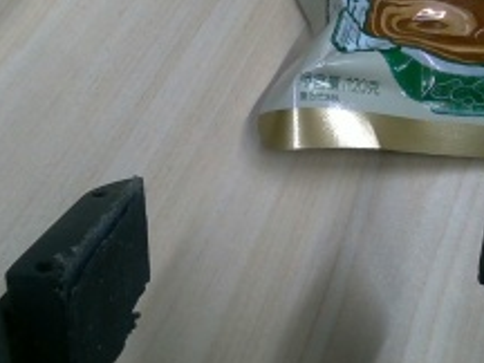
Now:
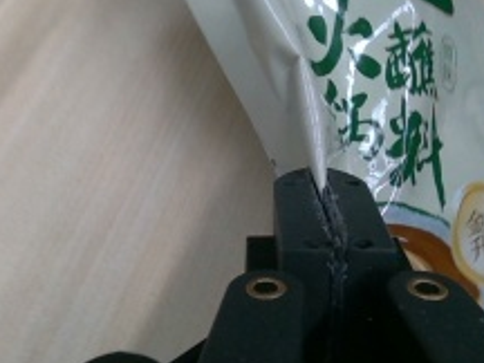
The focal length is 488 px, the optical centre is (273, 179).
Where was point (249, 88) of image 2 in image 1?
out of view
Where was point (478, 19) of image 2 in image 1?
out of view
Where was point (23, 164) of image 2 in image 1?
out of view
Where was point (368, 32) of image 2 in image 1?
out of view
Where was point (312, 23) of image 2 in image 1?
out of view
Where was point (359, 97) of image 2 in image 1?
out of view
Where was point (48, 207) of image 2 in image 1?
out of view
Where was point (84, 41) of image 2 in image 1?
out of view
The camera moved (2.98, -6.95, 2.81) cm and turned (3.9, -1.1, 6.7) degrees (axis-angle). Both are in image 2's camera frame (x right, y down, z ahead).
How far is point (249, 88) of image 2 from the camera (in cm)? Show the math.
Same point in image 1: out of view, so can't triangulate
Depth by eye: about 11.2 cm
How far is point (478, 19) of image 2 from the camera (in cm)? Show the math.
Same point in image 1: out of view, so can't triangulate
Depth by eye: about 17.0 cm
